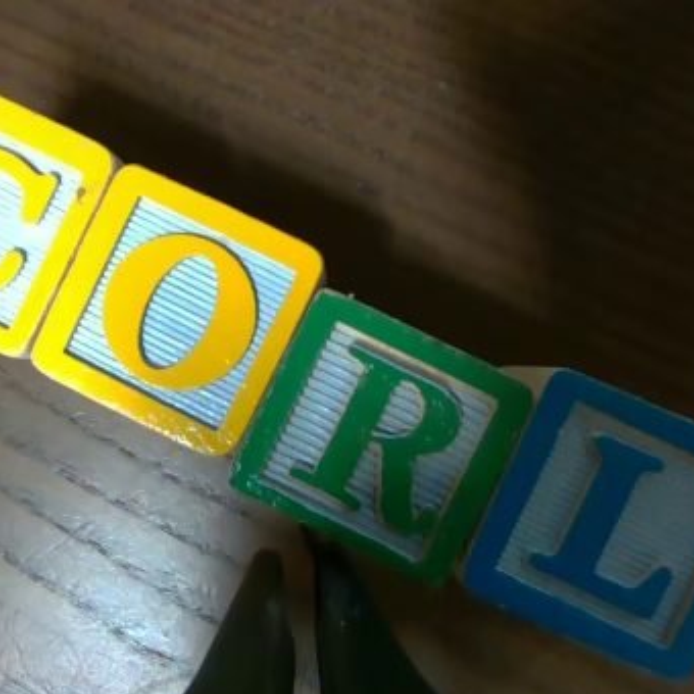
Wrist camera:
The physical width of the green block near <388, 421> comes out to 3.0 centimeters.
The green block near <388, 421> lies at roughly 8.1 centimeters from the camera.
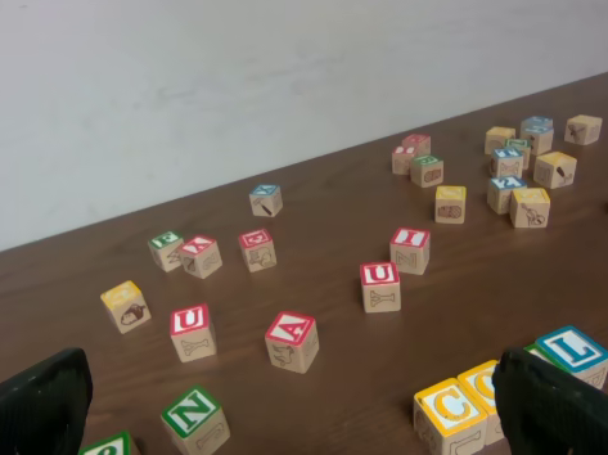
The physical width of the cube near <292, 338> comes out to 4.0 centimeters.
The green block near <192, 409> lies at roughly 25.9 centimeters from the camera.
